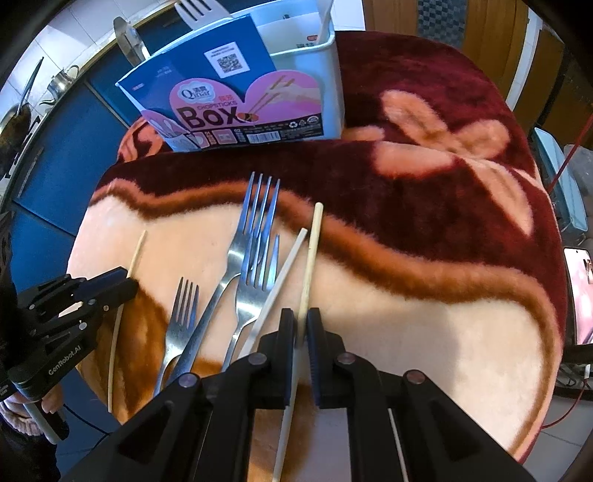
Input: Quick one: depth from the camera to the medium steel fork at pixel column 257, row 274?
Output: 13.6 centimeters.
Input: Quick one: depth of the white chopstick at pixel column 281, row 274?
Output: 13.1 centimeters.
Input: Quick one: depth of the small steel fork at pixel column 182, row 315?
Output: 14.0 centimeters.
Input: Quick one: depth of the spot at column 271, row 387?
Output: 7.0 centimeters.
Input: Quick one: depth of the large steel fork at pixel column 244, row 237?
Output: 14.5 centimeters.
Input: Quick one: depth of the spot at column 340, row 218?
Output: 13.5 centimeters.
